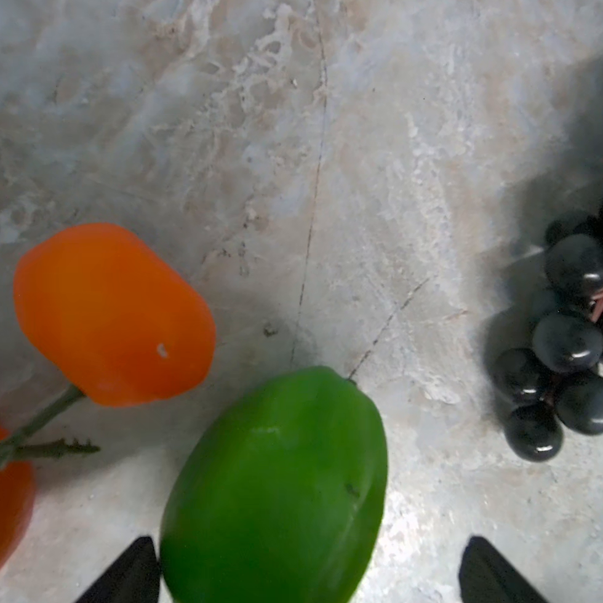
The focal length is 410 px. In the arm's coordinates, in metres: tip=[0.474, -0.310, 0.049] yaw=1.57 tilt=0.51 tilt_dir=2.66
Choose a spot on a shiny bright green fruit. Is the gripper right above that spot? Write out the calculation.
Shiny bright green fruit: at (275, 508)
Where the gripper would land: (305, 557)
Offset right in the picture ≈ -0.009 m
Offset up in the picture ≈ 0.015 m
Picture right, in the arm's axes = (cos(yaw), sin(yaw)) = (cos(1.57), sin(1.57)) = (0.001, 1.000)
Picture up, in the arm's axes = (-sin(yaw), cos(yaw)) = (-1.000, 0.001)
Move = offset right × picture right + offset up × picture up = -0.009 × (0.001, 1.000) + 0.015 × (-1.000, 0.001) = (-0.015, -0.009) m
Goal = tip + move = (0.474, -0.310) + (-0.015, -0.009) = (0.459, -0.319) m
Length of the move = √((-0.015)² + (-0.009)²) = 0.017 m
Lined up (within 0.02 m)? 0.017 < 0.02, so yes
